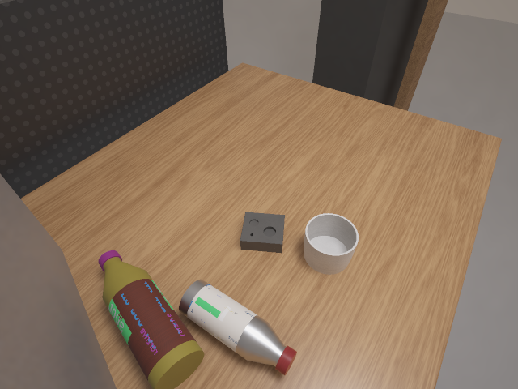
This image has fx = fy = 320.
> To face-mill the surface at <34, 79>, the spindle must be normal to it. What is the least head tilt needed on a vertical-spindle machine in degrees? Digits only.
90
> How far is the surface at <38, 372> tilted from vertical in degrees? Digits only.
0
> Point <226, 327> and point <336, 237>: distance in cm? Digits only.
23.8
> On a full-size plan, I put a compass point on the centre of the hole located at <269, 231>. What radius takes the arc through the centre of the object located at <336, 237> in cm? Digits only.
9.6
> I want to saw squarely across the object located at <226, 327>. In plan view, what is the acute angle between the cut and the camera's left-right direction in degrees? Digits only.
56
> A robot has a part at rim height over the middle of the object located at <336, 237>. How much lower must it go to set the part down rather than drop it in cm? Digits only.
5.3
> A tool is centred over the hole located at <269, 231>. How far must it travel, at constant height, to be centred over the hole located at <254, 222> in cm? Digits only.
3.2
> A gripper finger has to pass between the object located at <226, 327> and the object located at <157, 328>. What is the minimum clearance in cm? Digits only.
0.6
